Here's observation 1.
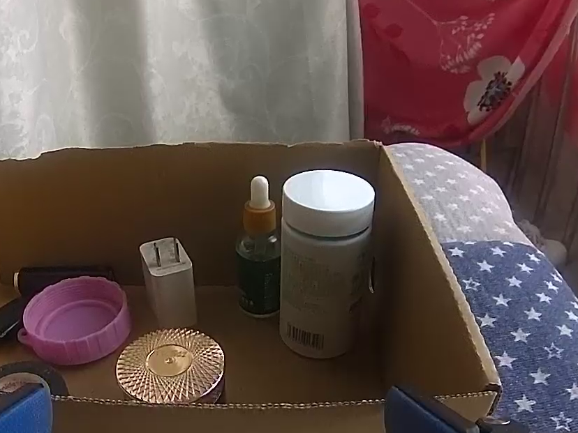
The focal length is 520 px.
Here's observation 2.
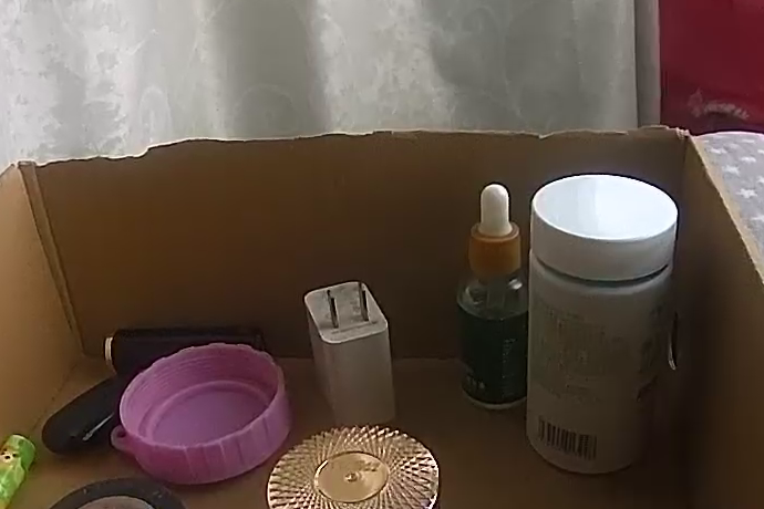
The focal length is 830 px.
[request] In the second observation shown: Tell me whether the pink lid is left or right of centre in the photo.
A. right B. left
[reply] B.
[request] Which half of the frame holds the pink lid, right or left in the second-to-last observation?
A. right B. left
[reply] B.
